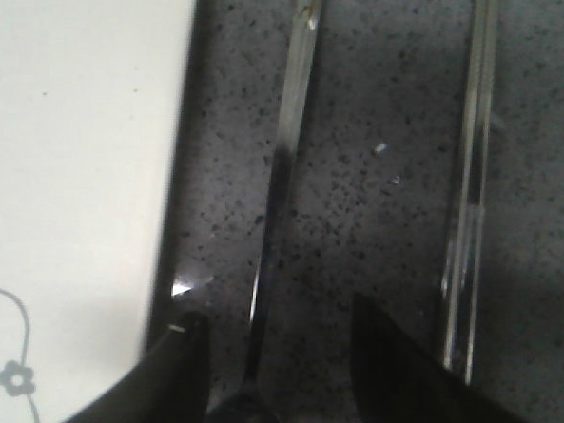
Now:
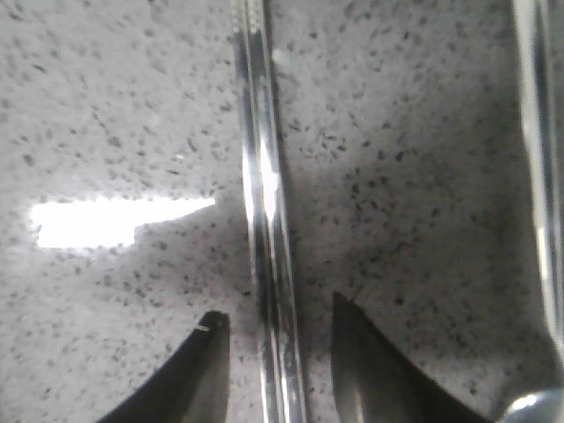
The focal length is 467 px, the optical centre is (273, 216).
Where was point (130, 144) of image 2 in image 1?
[356, 162]
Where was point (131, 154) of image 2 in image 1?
[355, 171]
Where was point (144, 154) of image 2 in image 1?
[365, 173]
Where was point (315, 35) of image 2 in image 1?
[524, 106]
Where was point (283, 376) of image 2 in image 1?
hidden
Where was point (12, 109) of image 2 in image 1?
[265, 116]
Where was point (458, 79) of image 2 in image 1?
out of view
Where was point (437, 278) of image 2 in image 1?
out of view
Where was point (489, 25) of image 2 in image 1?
out of view
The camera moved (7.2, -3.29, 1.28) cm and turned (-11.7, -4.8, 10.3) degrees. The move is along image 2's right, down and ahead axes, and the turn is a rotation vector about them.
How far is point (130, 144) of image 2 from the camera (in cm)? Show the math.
Match in image 1: (356, 162)
Lens distortion: small
With the camera's turn undone = (356, 162) rotated by (11.7, 4.8, -10.3) degrees = (381, 41)
Disparity in x = 381 - 130 = 251 px
Pixels from centre = 381 - 273 = 108 px
Depth = (focal length * move right - pixels from centre * move ahead) / disparity = (467 * 7.2 - 108 * 1.28) / 251 = (3362.4 - 138.24) / 251 = 3224.16 / 251 = 12.8 cm
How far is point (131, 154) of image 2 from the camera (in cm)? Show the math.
Match in image 1: (355, 171)
Lens distortion: small
With the camera's turn undone = (355, 171) rotated by (11.7, 4.8, -10.3) degrees = (382, 51)
Disparity in x = 382 - 131 = 251 px
Pixels from centre = 382 - 273 = 109 px
Depth = (focal length * move right - pixels from centre * move ahead) / disparity = (467 * 7.2 - 109 * 1.28) / 251 = (3362.4 - 139.52) / 251 = 3222.88 / 251 = 12.8 cm
